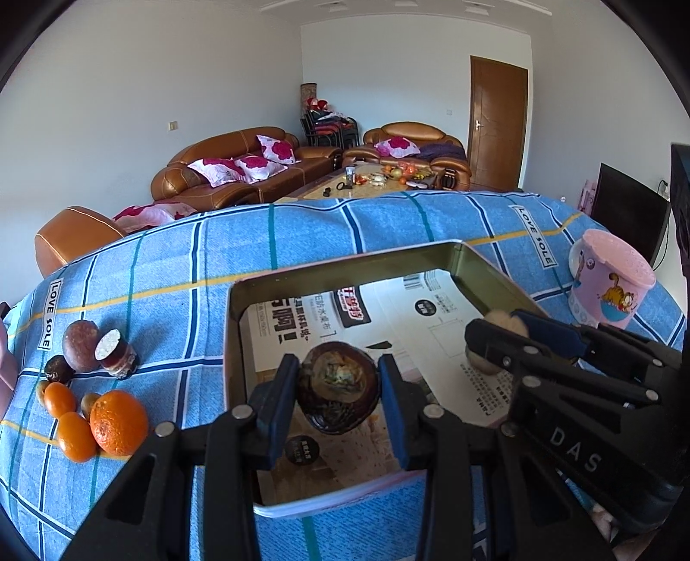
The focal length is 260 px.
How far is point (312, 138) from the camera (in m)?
3.316
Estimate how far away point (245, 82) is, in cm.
230.5
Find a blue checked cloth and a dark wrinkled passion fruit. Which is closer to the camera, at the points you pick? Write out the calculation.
Blue checked cloth: pixel (159, 285), depth ≈ 21.7 cm
Dark wrinkled passion fruit: pixel (339, 386), depth ≈ 10.2 cm
Depths: 10.2 < 21.7
Answer: dark wrinkled passion fruit
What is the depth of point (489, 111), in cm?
269.1
